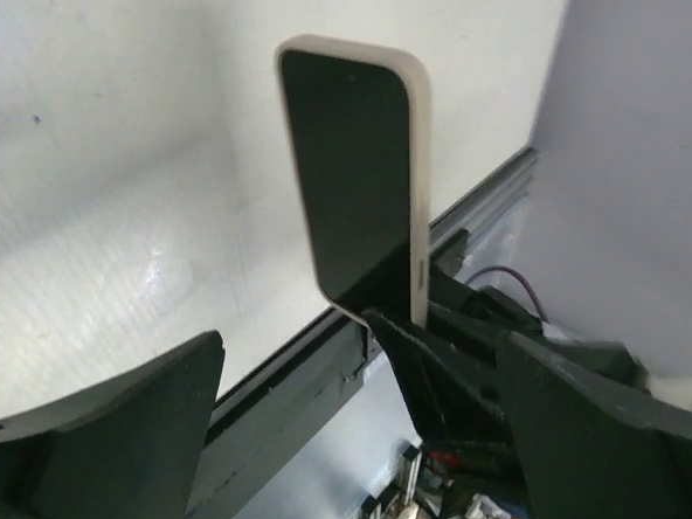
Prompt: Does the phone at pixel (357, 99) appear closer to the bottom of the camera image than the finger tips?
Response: No.

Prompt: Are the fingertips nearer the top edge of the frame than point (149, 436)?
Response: Yes.

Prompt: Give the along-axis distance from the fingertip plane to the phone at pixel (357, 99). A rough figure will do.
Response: Around 8 cm.

